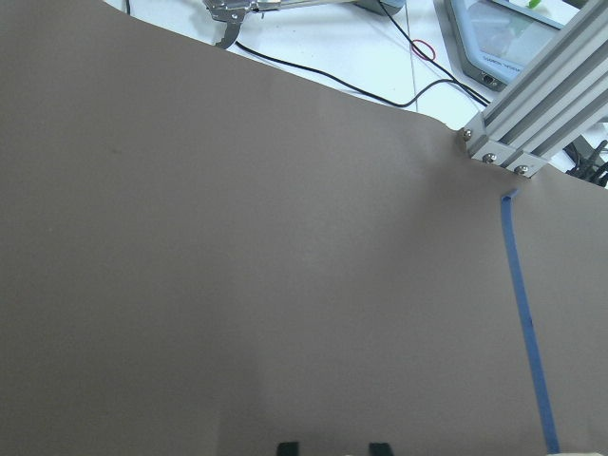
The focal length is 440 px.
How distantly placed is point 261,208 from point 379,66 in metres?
0.394

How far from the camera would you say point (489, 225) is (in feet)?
1.092

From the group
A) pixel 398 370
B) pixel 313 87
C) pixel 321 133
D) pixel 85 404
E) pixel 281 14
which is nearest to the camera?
pixel 85 404

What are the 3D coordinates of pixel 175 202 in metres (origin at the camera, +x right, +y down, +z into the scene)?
(-0.072, -0.015, 0.246)

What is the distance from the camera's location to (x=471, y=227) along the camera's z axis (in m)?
0.325

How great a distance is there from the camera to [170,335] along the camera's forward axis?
21.0 centimetres

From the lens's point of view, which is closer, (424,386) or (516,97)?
(424,386)

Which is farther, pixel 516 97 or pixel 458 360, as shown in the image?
pixel 516 97

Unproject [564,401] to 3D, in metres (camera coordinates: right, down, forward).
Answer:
(0.163, 0.107, 0.276)

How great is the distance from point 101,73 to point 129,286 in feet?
0.468

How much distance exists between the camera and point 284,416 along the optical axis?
210mm

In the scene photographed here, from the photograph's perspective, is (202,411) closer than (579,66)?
Yes

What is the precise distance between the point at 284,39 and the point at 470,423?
1.504 feet

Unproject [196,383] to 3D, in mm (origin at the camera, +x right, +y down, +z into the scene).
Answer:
(-50, 70, 203)

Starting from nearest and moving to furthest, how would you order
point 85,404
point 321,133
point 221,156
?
point 85,404 → point 221,156 → point 321,133

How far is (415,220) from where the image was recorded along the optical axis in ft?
1.007

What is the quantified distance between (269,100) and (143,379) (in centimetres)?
20.3

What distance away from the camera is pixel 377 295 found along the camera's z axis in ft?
0.868

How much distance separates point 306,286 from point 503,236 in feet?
0.567

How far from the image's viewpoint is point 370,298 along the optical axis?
0.858 feet

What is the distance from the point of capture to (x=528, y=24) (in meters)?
0.761

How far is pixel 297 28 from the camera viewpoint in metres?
0.554
